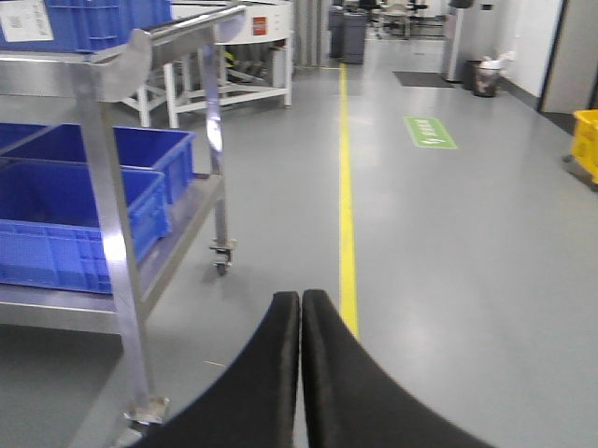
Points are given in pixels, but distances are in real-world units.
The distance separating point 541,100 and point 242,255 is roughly 3.44 meters.
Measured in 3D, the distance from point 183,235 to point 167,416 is 0.46 meters.
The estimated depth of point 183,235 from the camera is 1.25 meters.
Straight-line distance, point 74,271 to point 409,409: 1.08 meters.
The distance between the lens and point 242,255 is 1.89 meters.
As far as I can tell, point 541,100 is 4.11 meters from the camera.
